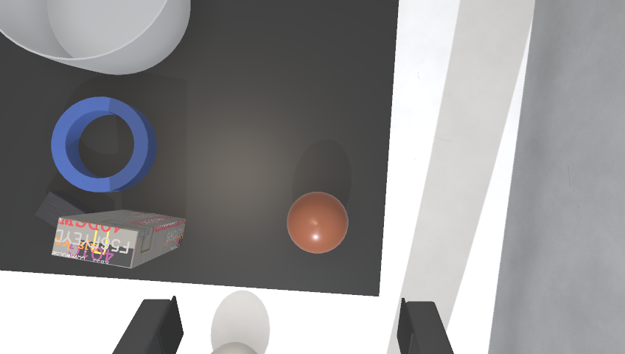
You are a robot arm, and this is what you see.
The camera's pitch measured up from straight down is 2°.
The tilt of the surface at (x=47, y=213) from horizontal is 0°.
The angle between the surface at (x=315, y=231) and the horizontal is 12°.
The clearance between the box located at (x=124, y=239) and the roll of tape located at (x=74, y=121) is 23 mm.
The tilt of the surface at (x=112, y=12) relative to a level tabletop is 0°.
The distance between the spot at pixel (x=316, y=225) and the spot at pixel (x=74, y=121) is 293 mm.
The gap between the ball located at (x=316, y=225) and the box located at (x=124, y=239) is 120 mm.
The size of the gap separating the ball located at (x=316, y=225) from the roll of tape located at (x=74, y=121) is 170 mm.
